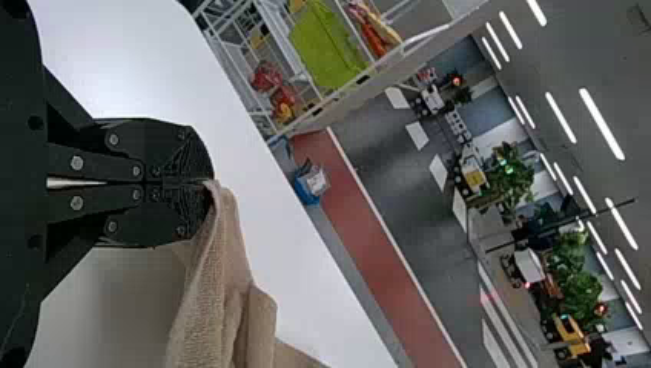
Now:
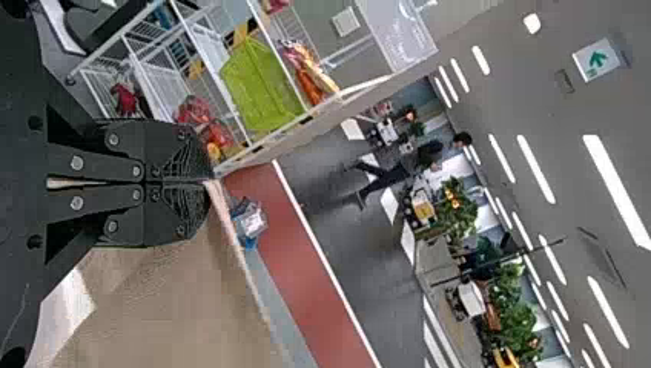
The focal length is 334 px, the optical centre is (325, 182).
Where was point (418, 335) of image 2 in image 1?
[475, 299]
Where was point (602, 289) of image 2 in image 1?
out of view
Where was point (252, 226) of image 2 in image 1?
[317, 185]
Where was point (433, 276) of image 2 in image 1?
[488, 243]
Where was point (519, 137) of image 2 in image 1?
[582, 91]
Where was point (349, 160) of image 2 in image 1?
[396, 129]
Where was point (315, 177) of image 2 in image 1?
[366, 144]
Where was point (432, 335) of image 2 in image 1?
[489, 299]
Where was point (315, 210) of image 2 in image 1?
[369, 175]
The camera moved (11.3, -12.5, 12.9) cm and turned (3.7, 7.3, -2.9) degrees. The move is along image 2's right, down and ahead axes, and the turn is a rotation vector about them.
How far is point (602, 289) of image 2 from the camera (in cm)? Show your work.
Same point in image 1: out of view, so can't triangulate
Depth ≈ 509.3 cm
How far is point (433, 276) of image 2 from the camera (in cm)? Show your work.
Same point in image 1: (488, 243)
Lens distortion: small
Without the rotation = (488, 243) rotated by (-3.7, -7.3, 2.9) degrees = (436, 269)
Disparity in y = 269 − 276 = -7 px, too small to triangulate
Depth ≈ 715.8 cm
